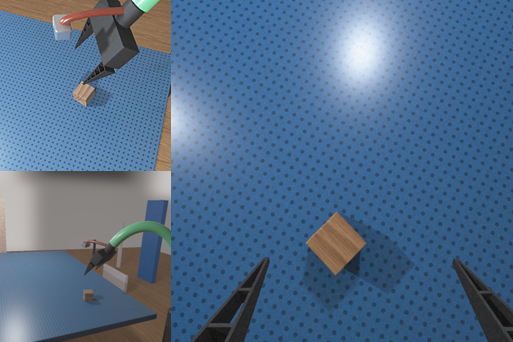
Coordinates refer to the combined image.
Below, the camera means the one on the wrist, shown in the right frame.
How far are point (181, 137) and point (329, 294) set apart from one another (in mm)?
282

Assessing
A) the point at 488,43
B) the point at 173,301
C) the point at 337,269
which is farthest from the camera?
the point at 488,43

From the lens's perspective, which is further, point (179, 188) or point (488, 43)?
point (488, 43)

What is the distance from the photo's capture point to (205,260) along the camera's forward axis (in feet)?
0.878

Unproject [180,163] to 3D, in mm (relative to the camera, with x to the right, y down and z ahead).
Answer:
(-214, -9, 286)

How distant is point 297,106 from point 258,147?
77 mm

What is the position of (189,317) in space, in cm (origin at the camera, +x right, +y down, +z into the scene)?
(-18.3, 17.5, 25.7)

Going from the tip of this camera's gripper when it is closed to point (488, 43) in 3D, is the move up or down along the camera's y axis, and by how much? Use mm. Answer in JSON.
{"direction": "up", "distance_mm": 245}

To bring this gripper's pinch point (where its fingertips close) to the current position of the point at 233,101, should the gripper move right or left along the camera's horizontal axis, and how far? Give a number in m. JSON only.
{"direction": "left", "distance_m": 0.163}

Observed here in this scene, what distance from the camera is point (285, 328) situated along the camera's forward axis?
0.845 feet

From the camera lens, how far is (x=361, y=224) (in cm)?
27.8

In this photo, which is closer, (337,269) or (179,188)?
(337,269)

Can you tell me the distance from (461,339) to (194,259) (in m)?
0.340

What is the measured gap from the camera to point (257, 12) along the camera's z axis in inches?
12.76

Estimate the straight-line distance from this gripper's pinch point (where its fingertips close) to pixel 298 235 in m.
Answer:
0.162

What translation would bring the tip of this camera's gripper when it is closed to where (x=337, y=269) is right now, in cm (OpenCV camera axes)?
(-1.7, 5.0, 9.6)

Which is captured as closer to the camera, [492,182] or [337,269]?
[337,269]

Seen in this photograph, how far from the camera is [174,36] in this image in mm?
315

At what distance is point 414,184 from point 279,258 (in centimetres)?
19.7

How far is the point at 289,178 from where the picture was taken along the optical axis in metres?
0.286

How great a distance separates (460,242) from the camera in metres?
0.277

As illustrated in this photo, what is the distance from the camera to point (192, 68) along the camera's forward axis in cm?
30.8

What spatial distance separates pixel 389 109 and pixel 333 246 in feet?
0.650

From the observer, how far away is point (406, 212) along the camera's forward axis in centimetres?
28.2

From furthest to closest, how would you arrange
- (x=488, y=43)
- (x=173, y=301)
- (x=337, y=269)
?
(x=488, y=43) > (x=173, y=301) > (x=337, y=269)

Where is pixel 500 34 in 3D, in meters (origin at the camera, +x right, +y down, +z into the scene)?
(0.240, -0.205, 0.326)

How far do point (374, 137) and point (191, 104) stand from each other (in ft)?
0.843
